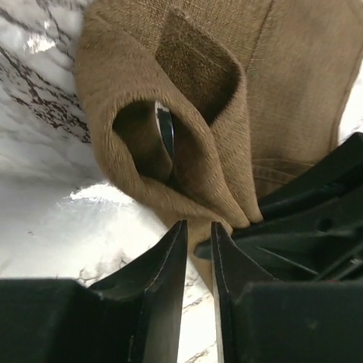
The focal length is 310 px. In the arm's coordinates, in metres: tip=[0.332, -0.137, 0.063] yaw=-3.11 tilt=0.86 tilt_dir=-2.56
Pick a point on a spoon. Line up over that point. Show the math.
Spoon: at (165, 131)
Spot straight below the gripper: (176, 215)
Offset right in the picture ≈ 0.012 m, after correcting for the viewing angle (in raw pixels, the point is left of the landing spot)
Offset up in the picture ≈ 0.039 m
Picture right, in the arm's axes = (cos(yaw), sin(yaw)) = (cos(-3.11), sin(-3.11)) = (-1.000, -0.032)
Picture up, in the arm's axes = (-sin(yaw), cos(yaw)) = (0.032, -1.000)
Move = offset right * picture right + offset up * picture up = 0.012 * (-1.000, -0.032) + 0.039 * (0.032, -1.000) = (-0.011, -0.039) m
Goal = tip + move = (0.332, -0.137) + (-0.011, -0.039) = (0.321, -0.176) m
Distance to move = sqrt((-0.011)^2 + (-0.039)^2) = 0.041 m
Lined up already (within 0.02 m)? 0.041 >= 0.02, so no
